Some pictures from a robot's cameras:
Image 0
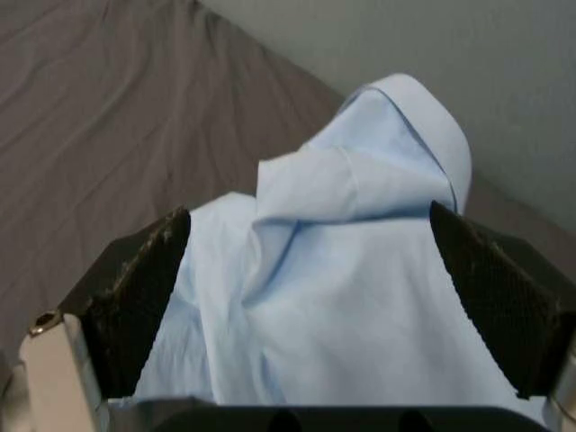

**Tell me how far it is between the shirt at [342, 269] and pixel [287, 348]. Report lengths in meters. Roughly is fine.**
About 0.05 m

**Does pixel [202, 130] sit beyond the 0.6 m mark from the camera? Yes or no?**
No

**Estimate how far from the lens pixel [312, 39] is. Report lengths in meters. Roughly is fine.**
About 0.48 m

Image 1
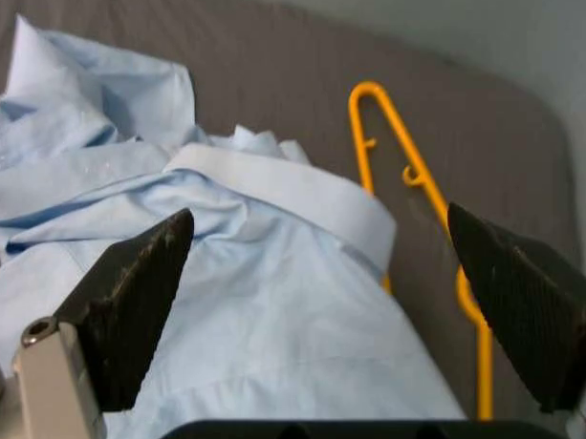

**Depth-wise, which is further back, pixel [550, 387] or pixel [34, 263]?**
Pixel [34, 263]

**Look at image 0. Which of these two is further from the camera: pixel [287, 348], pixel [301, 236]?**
Pixel [301, 236]

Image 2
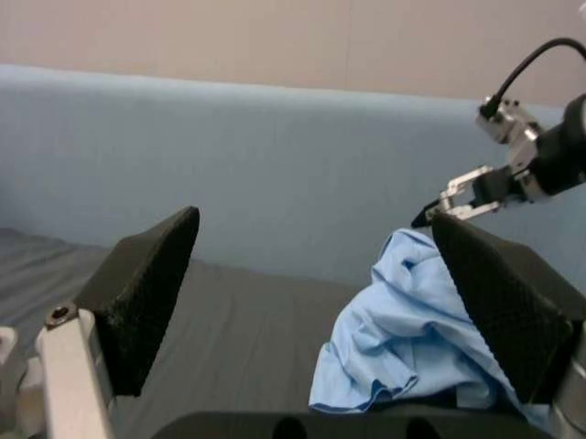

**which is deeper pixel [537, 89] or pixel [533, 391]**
Pixel [537, 89]

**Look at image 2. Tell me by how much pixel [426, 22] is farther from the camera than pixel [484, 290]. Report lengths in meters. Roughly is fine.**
About 0.69 m

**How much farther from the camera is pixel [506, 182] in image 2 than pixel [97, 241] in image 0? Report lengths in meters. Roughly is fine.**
0.06 m

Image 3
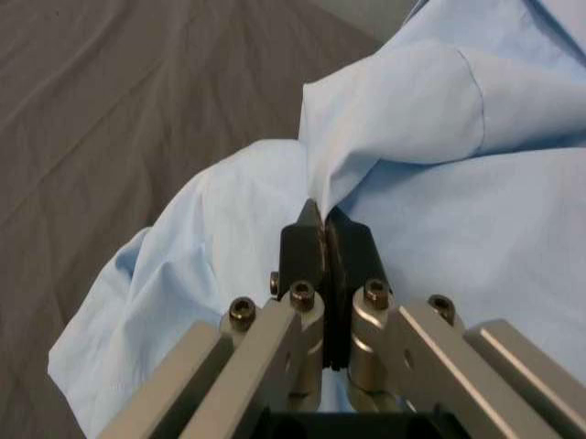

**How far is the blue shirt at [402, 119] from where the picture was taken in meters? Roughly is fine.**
About 0.13 m

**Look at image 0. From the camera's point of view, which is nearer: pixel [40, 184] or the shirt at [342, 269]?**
The shirt at [342, 269]

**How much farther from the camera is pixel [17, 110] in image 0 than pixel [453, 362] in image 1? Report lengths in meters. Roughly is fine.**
0.09 m

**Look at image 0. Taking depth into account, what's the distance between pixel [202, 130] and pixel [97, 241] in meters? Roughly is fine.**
About 0.16 m

